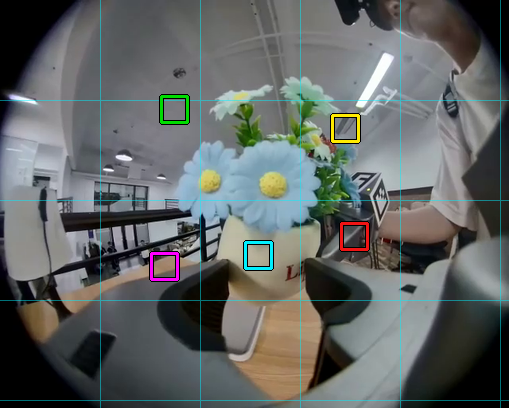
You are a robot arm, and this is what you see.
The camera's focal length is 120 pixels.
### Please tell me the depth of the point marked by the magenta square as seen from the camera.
about 47.6 cm

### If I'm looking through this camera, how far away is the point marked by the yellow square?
about 208.1 cm

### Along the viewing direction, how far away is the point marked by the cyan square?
about 10.0 cm

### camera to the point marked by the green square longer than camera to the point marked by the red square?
yes

